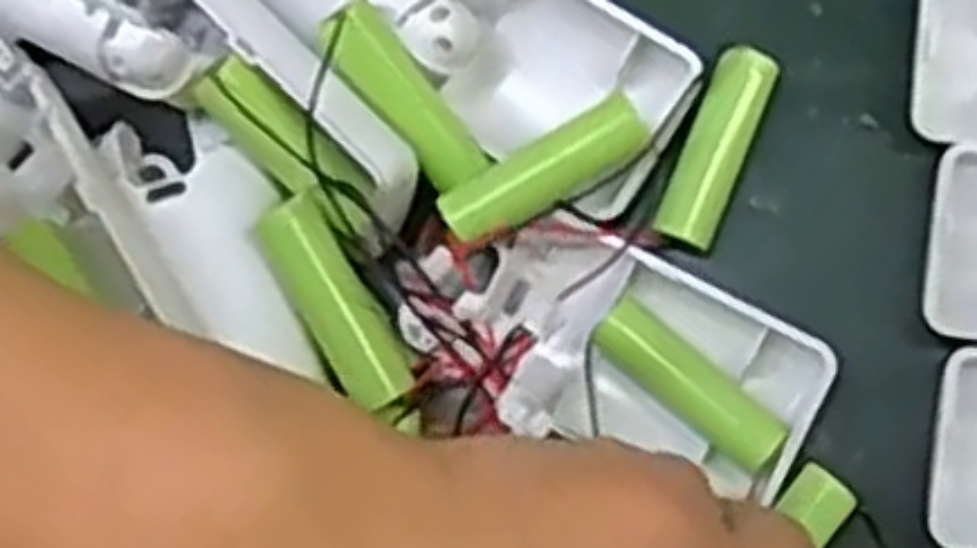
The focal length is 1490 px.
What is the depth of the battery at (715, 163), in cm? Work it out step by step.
Endpoints: (756, 48), (678, 243)
Actual size ≈ 5.0 cm
Size in pixels = √((756 - 678)² + (243 - 48)²) = 210 px
Depth = focal length × actual size / size in pixels = 1490 × 5.0 / 210 = 35.5 cm
